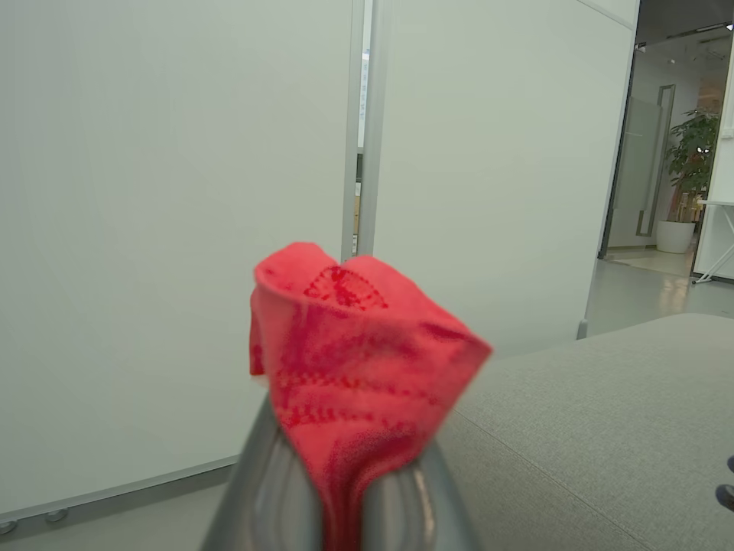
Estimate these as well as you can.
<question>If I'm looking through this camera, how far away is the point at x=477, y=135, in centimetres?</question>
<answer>97.4 cm</answer>
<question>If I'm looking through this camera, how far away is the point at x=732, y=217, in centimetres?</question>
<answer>334.8 cm</answer>
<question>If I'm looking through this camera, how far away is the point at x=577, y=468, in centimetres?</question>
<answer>47.9 cm</answer>
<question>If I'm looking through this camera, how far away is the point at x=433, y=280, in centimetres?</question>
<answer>99.8 cm</answer>
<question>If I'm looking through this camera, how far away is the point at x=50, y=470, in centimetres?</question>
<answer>60.4 cm</answer>
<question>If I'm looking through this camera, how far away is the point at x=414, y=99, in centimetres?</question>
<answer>84.7 cm</answer>
